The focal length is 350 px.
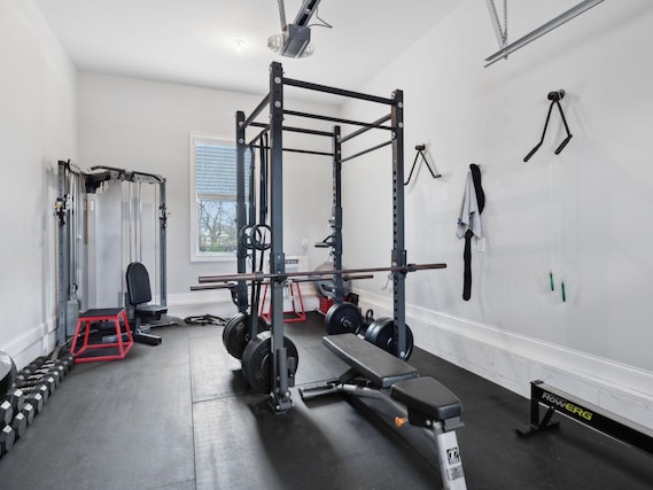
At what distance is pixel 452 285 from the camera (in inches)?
136

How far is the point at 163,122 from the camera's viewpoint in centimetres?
500

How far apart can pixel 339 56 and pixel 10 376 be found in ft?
14.3

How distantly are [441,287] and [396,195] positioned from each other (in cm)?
134

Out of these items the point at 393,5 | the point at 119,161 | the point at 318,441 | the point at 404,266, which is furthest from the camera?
the point at 119,161

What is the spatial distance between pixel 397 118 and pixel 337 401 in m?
2.24

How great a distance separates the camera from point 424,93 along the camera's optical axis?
12.6 feet

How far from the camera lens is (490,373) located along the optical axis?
117 inches

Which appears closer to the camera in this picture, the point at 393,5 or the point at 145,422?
the point at 145,422

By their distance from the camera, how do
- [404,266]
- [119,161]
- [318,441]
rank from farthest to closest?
[119,161] > [404,266] > [318,441]

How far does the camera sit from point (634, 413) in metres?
2.06

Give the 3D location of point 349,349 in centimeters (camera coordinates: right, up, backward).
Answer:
(15, -68, -228)

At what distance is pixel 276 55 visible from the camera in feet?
14.0

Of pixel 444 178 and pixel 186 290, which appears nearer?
pixel 444 178

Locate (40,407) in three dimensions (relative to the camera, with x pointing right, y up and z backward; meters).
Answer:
(-2.02, -1.15, -2.44)

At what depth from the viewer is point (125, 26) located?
3.65 metres

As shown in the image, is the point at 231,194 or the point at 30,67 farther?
the point at 231,194

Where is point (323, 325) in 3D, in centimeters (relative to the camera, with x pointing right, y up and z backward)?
(-5, -112, -489)

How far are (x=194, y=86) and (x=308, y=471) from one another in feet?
17.0

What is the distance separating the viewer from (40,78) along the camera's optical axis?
344 centimetres

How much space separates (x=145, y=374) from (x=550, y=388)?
3169 mm

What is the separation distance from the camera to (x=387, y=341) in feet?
9.35

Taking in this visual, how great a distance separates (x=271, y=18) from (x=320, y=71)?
1279 mm
